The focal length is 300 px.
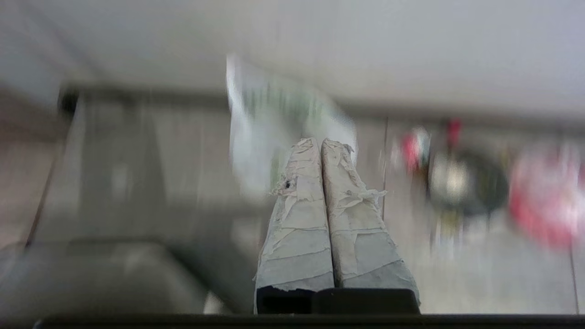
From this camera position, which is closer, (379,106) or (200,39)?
(200,39)

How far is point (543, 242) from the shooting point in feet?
2.190

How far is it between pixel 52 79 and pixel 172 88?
0.295 m

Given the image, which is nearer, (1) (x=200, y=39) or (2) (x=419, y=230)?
(1) (x=200, y=39)

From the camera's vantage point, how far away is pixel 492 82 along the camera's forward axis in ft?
1.818

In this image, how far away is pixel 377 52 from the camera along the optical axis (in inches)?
19.70

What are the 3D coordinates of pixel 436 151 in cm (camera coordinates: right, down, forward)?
(31.5, -3.3, 65.0)

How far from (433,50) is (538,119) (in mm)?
427

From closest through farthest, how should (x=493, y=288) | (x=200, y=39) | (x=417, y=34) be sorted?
(x=417, y=34) < (x=200, y=39) < (x=493, y=288)

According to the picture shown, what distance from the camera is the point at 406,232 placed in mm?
680

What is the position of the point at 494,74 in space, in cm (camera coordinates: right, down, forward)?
(36.5, -16.7, 53.0)

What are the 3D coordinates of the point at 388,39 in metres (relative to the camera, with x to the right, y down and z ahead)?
(0.150, -0.201, 0.466)

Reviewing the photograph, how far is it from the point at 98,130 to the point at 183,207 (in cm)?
31.5

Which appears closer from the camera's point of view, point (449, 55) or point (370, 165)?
point (449, 55)

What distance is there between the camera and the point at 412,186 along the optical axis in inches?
27.59

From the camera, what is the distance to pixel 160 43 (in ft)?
1.748

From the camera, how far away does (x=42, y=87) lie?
68.5 cm

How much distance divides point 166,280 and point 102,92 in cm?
57.7

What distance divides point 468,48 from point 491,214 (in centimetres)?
36.1

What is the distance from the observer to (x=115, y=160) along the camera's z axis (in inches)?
29.02

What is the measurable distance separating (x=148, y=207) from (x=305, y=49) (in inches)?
20.41

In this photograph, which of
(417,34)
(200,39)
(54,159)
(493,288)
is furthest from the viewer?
(54,159)

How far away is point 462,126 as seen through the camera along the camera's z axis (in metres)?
0.740
